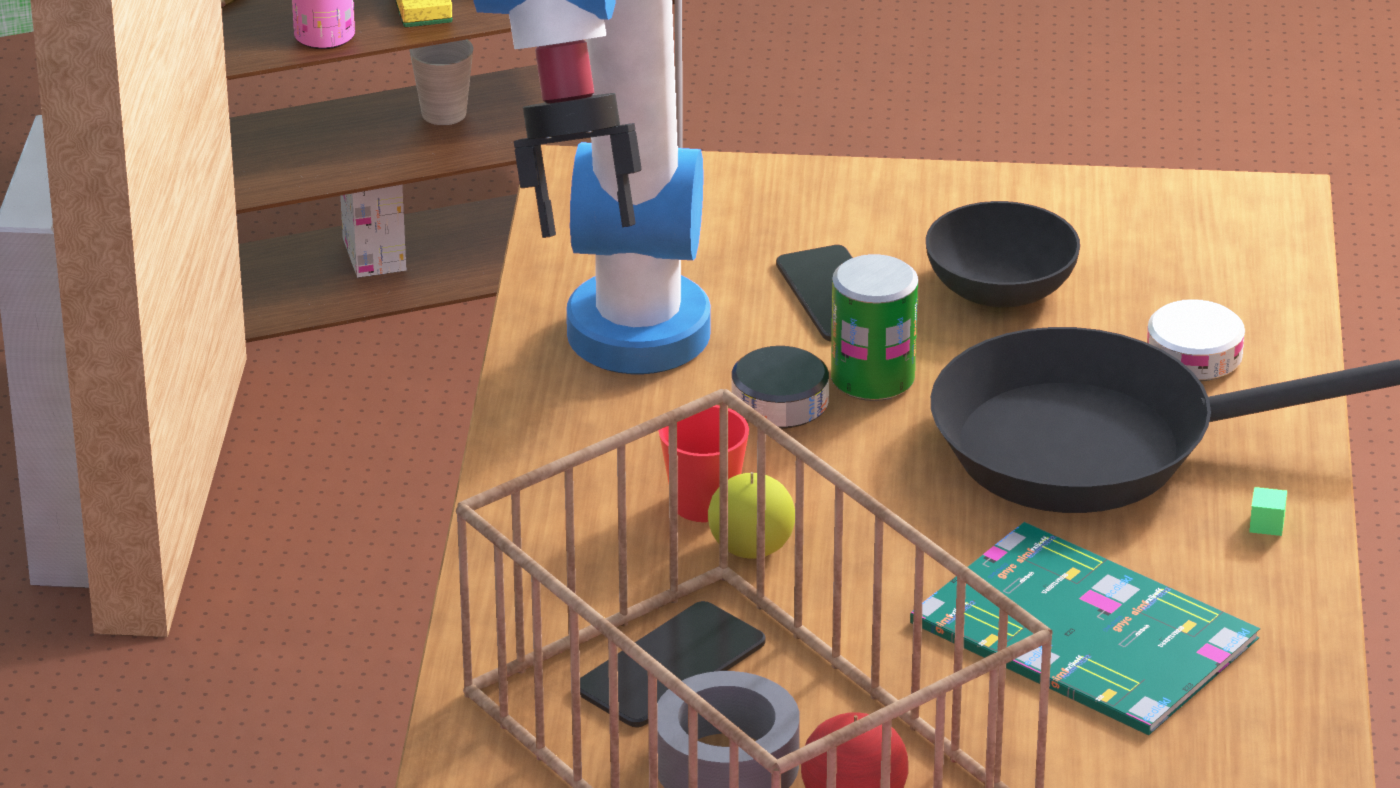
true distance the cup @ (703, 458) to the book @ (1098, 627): 36 centimetres
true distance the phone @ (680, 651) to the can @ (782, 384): 35 centimetres
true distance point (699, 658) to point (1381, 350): 220 centimetres
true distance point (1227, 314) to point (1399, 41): 237 centimetres
